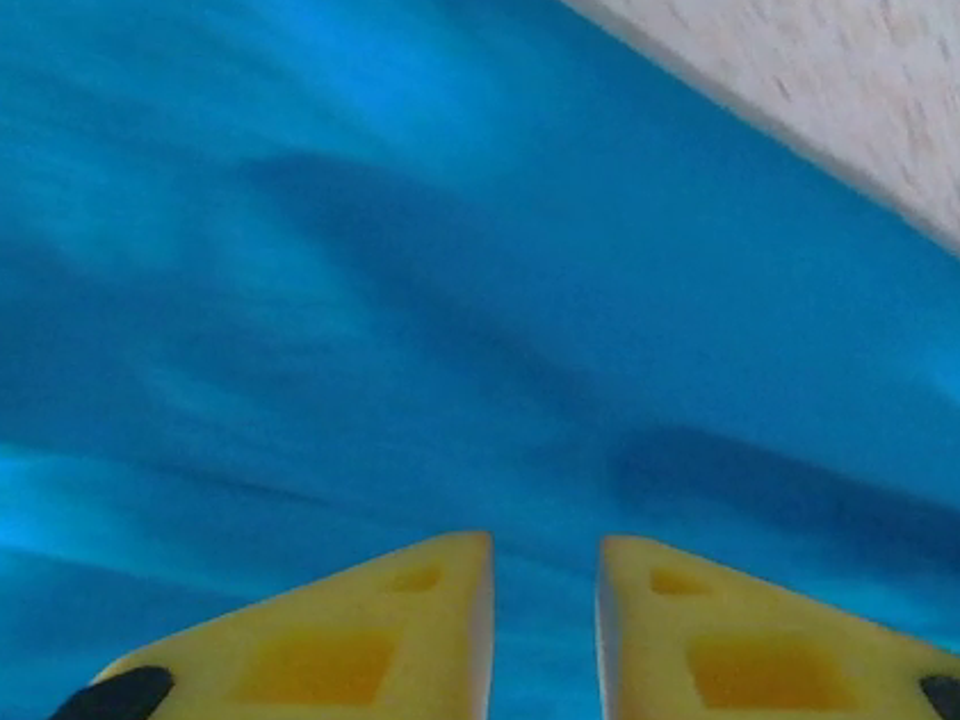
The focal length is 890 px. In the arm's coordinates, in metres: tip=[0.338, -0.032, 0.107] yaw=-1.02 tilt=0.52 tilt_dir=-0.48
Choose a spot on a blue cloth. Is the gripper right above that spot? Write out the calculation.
Blue cloth: pixel (254, 247)
Spot straight below the gripper: (341, 345)
Error right in the image: about -0.015 m
Error up in the image: about 0.020 m
Image right, in the arm's axes = (cos(yaw), sin(yaw)) = (cos(-1.02), sin(-1.02)) = (0.523, -0.852)
Image up, in the arm's axes = (-sin(yaw), cos(yaw)) = (0.852, 0.523)
Move = error right * image right + error up * image up = -0.015 * (0.523, -0.852) + 0.020 * (0.852, 0.523) = (0.009, 0.023) m
Goal = tip + move = (0.338, -0.032) + (0.009, 0.023) = (0.347, -0.009) m
Distance to move = sqrt(0.009^2 + 0.023^2) = 0.025 m
Lined up (within 0.02 m)? 0.025 >= 0.02, so no
